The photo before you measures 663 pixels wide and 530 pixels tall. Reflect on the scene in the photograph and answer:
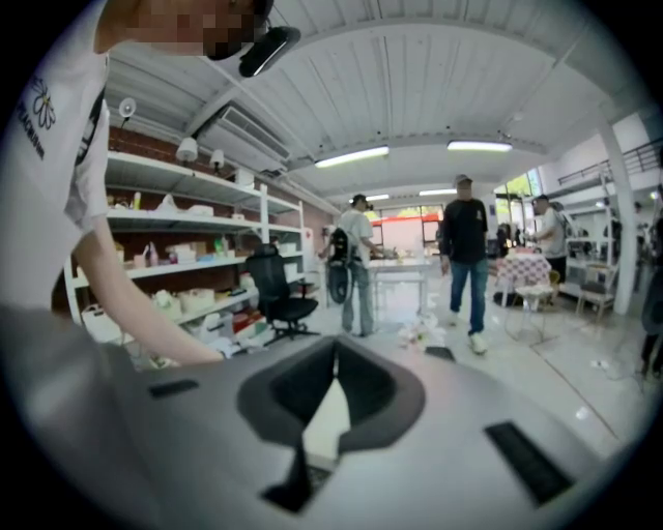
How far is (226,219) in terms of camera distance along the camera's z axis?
140.0 cm

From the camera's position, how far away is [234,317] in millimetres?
1622

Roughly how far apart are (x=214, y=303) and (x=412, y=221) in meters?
6.564

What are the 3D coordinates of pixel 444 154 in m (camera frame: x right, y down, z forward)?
(2.265, -2.216, 2.470)

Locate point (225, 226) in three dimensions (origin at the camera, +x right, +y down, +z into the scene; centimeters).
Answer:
(-126.8, -39.9, 154.0)

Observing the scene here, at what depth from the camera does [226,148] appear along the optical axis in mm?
1633

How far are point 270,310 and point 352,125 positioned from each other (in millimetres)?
2733

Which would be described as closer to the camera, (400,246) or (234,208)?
(234,208)

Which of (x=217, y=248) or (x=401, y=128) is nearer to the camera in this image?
(x=217, y=248)

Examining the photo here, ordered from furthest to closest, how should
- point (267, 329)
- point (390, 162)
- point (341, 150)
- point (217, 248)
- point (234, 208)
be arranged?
point (390, 162) > point (341, 150) > point (234, 208) > point (267, 329) > point (217, 248)

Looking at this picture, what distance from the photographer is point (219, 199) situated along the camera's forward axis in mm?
1715

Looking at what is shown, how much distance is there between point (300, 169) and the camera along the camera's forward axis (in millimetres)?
2930

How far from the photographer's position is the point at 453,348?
50.91 inches

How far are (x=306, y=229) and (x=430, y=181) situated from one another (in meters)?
3.634

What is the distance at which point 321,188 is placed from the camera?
4.449m

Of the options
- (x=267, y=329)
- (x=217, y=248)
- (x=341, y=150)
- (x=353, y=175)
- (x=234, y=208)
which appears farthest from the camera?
(x=353, y=175)

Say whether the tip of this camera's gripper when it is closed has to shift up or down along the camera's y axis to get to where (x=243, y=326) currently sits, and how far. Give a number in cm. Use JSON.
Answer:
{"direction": "down", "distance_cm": 69.8}

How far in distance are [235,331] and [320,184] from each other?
4.060 metres

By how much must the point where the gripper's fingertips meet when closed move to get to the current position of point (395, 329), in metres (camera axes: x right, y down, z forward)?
(0.783, 0.852, 1.767)

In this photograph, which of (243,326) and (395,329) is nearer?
(243,326)

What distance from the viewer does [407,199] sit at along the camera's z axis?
5601 millimetres

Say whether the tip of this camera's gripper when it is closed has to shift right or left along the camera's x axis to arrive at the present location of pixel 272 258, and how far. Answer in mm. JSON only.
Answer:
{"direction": "left", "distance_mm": 734}

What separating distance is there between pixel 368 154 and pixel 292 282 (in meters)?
2.494

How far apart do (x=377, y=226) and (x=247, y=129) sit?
5.618 m

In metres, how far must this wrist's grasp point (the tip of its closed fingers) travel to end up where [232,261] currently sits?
1.752

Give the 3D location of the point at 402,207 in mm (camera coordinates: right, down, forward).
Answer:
(2689, -2168, 5845)

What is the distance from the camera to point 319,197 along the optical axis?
4.645 metres
